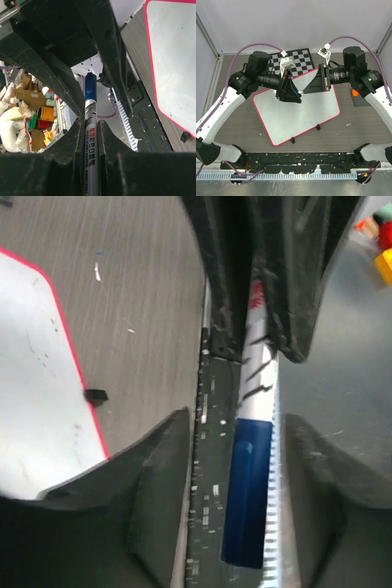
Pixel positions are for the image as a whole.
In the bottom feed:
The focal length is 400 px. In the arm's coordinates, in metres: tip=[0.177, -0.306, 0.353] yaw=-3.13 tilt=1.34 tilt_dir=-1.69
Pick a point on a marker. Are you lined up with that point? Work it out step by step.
Marker: pixel (255, 385)
Spot straight below the gripper: (83, 504)
Offset right in the picture ≈ -0.014 m, ignoring height (the point only appears right of the landing spot because of the viewpoint)
Offset up in the picture ≈ -0.005 m, ignoring height (the point only appears above the landing spot because of the viewpoint)
Picture right, in the arm's axes = (cos(yaw), sin(yaw)) = (cos(-3.13), sin(-3.13)) = (-1.000, -0.012)
Picture up, in the arm's axes = (-sin(yaw), cos(yaw)) = (0.012, -1.000)
Move = offset right · picture right + offset up · picture up = -0.014 · (-1.000, -0.012) + (-0.005) · (0.012, -1.000) = (0.014, 0.005) m
Target = tip + move = (0.177, -0.306) + (0.014, 0.005) = (0.191, -0.301) m
Distance to move = √(0.014² + 0.005²) = 0.015 m
Lined up (within 0.02 m)? 0.015 < 0.02, so yes
